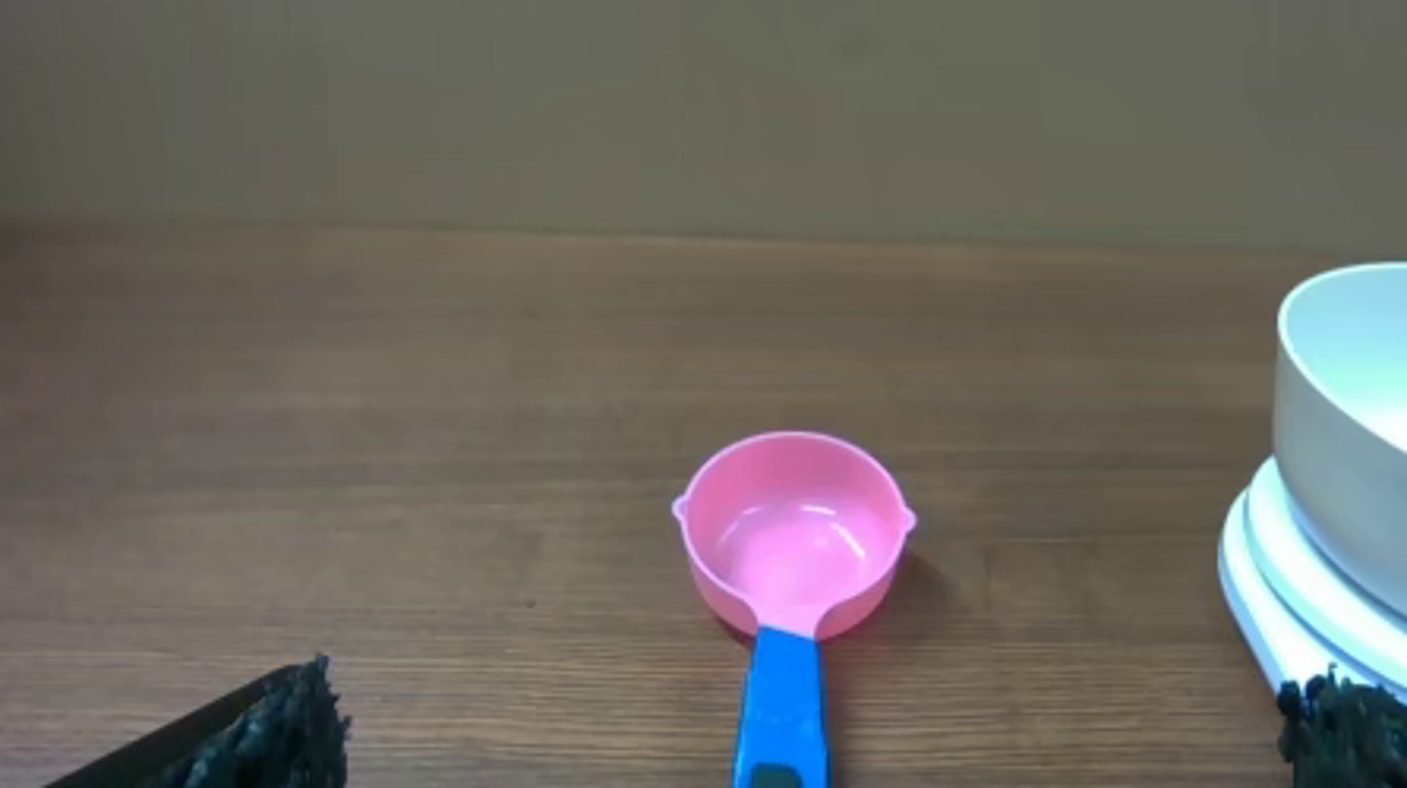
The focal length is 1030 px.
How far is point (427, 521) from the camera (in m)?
0.38
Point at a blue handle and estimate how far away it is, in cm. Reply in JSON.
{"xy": [780, 754], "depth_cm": 27.3}
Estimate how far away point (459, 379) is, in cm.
46.4
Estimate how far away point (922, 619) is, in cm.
34.7
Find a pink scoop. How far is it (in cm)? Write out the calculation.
Location: (793, 512)
Edge pixels: (714, 455), (870, 611)
Apparent size = √((870 − 714)² + (611 − 455)²) = 221 px
True size ≈ 7.6 cm
Depth = focal length × true size / apparent size = 1030 × 7.6 / 221 = 35.4 cm
